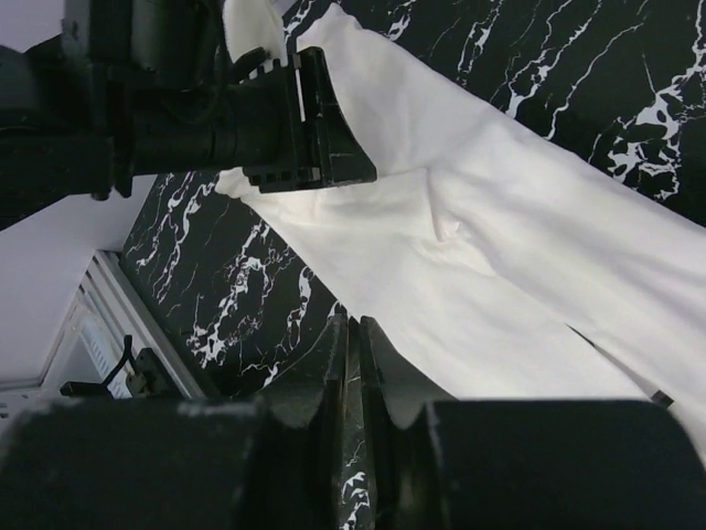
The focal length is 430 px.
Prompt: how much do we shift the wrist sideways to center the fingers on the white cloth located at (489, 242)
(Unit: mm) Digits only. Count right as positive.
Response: +110

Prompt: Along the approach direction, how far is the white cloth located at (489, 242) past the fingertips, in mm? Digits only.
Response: 163

